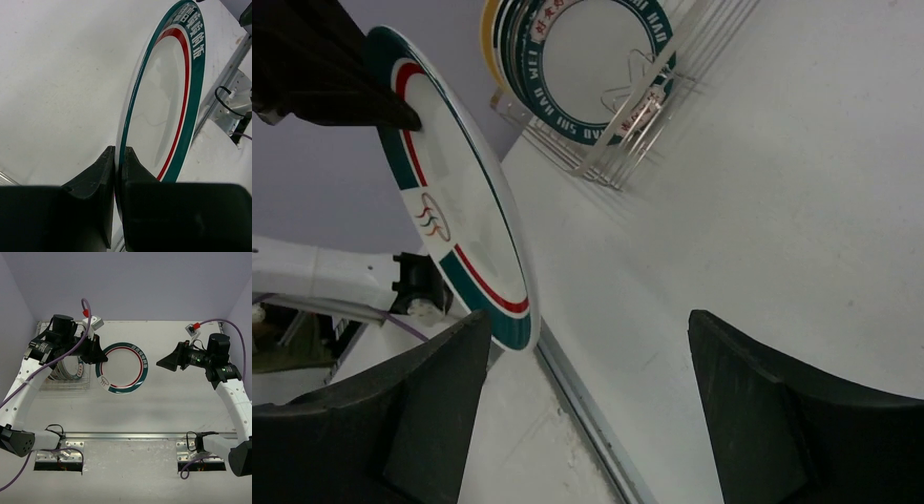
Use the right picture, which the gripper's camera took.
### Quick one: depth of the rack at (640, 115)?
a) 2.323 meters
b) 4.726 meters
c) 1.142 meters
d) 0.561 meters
d) 0.561 meters

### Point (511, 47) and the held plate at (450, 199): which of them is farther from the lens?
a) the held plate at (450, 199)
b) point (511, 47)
b) point (511, 47)

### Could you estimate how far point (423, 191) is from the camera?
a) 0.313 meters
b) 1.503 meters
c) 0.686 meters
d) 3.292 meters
a) 0.313 meters

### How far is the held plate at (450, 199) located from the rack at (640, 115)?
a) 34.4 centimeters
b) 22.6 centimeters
a) 34.4 centimeters

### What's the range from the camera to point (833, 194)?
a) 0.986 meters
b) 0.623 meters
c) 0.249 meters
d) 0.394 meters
d) 0.394 meters

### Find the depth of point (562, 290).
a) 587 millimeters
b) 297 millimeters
a) 587 millimeters

